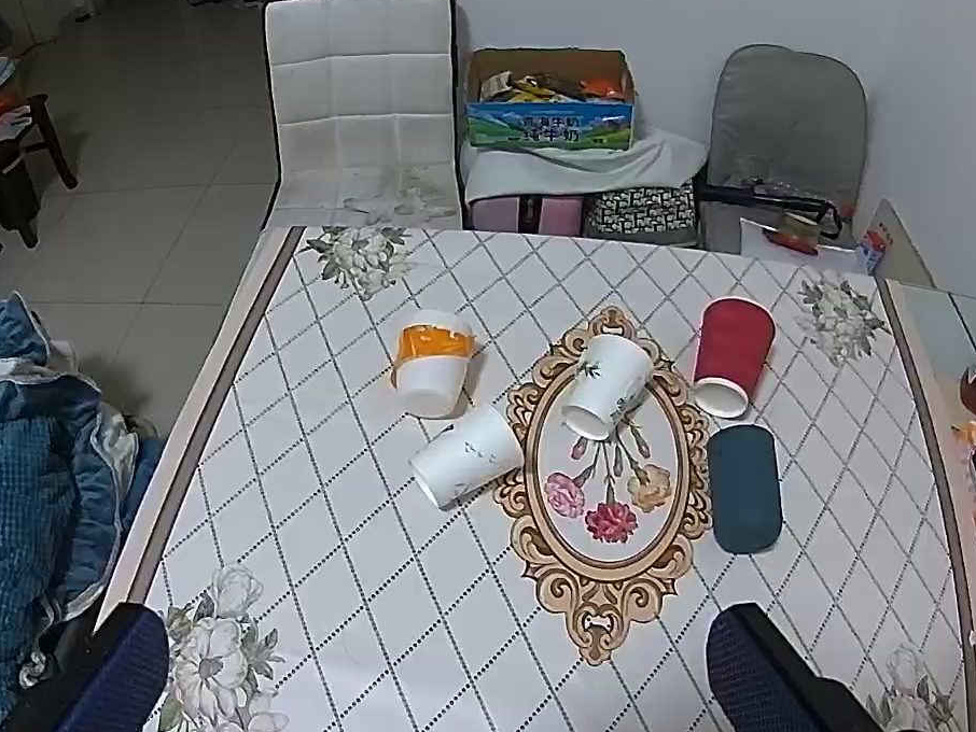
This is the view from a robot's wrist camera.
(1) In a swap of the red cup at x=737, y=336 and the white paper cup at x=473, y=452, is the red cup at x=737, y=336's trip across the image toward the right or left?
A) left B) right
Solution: A) left
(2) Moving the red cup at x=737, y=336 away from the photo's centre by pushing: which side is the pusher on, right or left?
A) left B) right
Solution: A) left
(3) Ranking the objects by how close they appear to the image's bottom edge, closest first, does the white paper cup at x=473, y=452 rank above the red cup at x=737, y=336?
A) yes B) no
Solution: A) yes
